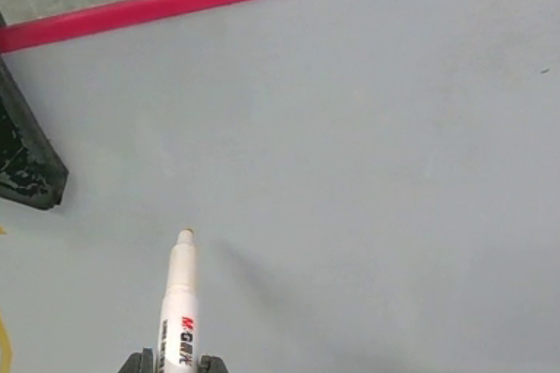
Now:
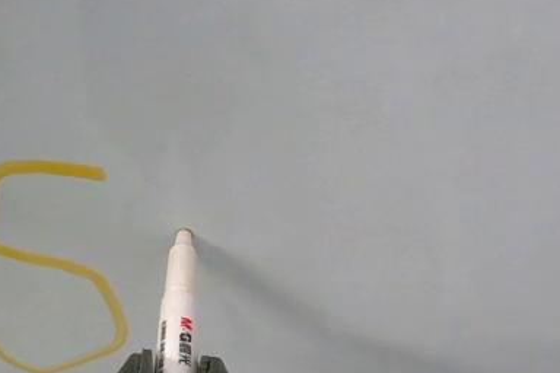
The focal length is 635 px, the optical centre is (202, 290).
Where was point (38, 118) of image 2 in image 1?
[145, 163]
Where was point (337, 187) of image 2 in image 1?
[378, 235]
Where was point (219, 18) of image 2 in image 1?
[311, 95]
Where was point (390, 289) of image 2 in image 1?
[406, 321]
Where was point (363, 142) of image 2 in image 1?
[405, 200]
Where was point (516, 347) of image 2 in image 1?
out of view
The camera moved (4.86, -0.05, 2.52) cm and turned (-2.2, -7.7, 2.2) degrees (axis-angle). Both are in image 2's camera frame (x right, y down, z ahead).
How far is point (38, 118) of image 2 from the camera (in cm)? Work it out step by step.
Match in image 1: (145, 163)
Lens distortion: small
Without the rotation = (145, 163) rotated by (2.2, 7.7, -2.2) degrees = (225, 139)
Shift in x = 225 − 38 = 187 px
Pixels from centre = 225 − 202 = 23 px
Depth = (focal length × move right − pixels from centre × move ahead) / shift = (635 × 4.86 − 23 × 2.52) / 187 = (3086.1 − 57.96) / 187 = 3028.14 / 187 = 16.2 cm
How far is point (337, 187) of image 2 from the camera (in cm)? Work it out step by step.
Match in image 1: (378, 235)
Lens distortion: small
Without the rotation = (378, 235) rotated by (2.2, 7.7, -2.2) degrees = (472, 198)
Shift in x = 472 − 337 = 135 px
Pixels from centre = 472 − 202 = 270 px
Depth = (focal length × move right − pixels from centre × move ahead) / shift = (635 × 4.86 − 270 × 2.52) / 135 = (3086.1 − 680.4) / 135 = 2405.7 / 135 = 17.8 cm
